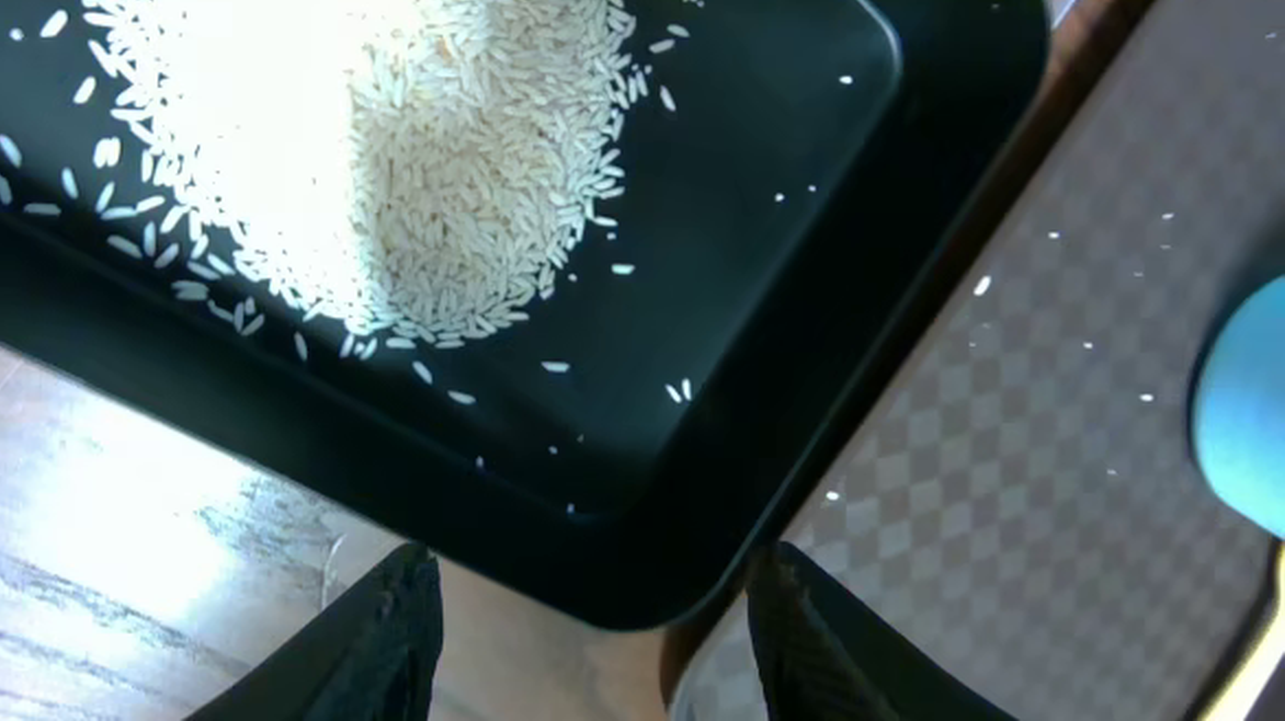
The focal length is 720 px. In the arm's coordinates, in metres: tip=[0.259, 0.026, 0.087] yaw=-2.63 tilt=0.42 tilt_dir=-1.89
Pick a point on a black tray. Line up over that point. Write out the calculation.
Black tray: pixel (610, 522)
Spot straight below the gripper: (467, 392)
Offset right in the image ≈ 0.039 m
Offset up in the image ≈ -0.040 m
Image right, in the arm's axes = (cos(yaw), sin(yaw)) = (cos(-2.63), sin(-2.63)) = (-0.872, -0.490)
Image up, in the arm's axes = (-sin(yaw), cos(yaw)) = (0.490, -0.872)
Move = offset right × image right + offset up × image up = 0.039 × (-0.872, -0.490) + (-0.040) × (0.490, -0.872) = (-0.054, 0.016) m
Goal = tip + move = (0.259, 0.026) + (-0.054, 0.016) = (0.205, 0.042) m
Distance to move = √((-0.054)² + 0.016²) = 0.056 m
Lined up before moving (within 0.02 m)? 0.056 ≥ 0.02, so no
